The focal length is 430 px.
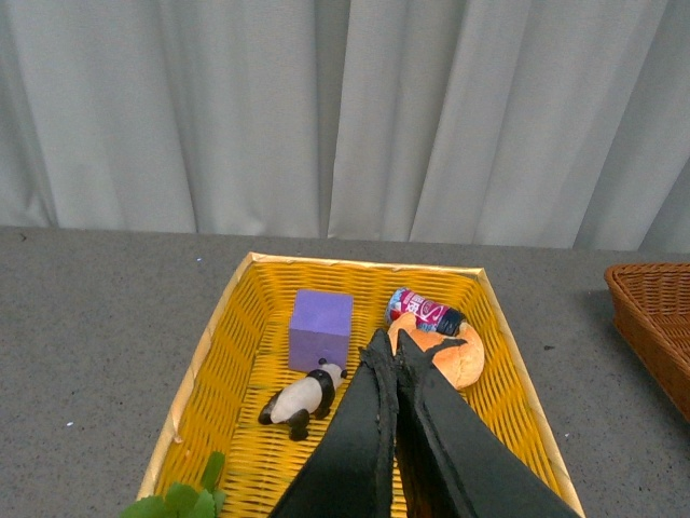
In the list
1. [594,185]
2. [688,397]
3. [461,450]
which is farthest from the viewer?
[594,185]

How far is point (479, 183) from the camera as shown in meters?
0.599

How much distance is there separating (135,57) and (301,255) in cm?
31.6

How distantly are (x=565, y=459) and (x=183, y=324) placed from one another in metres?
0.413

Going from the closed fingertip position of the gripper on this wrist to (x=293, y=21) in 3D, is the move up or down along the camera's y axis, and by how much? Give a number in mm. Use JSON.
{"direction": "up", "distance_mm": 292}

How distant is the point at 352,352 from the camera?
0.464 metres

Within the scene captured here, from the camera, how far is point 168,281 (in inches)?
21.80

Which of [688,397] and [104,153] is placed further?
[104,153]

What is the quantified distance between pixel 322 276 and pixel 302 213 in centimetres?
15.4

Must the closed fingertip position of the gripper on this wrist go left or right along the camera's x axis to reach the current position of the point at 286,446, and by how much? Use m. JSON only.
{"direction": "left", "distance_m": 0.061}

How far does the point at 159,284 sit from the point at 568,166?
22.64 inches

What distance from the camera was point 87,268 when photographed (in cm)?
56.5

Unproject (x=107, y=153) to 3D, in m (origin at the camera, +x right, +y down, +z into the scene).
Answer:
(-0.315, -0.148, 0.567)

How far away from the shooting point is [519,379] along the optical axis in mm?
375

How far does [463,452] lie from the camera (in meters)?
0.064

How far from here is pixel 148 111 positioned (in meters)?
0.535

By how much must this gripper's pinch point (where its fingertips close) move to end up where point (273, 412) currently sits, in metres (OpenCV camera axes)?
(-0.071, 0.107, 0.264)

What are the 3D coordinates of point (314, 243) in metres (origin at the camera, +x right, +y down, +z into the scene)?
(-0.045, -0.033, 0.642)

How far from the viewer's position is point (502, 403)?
1.241ft

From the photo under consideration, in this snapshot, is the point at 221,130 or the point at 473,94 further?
the point at 221,130

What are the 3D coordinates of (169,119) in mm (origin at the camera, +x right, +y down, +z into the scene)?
(-222, -186, 545)

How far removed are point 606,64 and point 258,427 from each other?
0.570m

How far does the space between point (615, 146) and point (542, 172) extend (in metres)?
0.110

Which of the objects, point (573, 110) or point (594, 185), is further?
point (594, 185)

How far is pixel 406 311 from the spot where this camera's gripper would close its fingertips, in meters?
0.362

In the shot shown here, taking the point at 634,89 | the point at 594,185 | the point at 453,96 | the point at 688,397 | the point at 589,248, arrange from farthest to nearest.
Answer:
the point at 589,248, the point at 594,185, the point at 634,89, the point at 453,96, the point at 688,397

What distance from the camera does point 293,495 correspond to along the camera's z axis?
2.23 inches
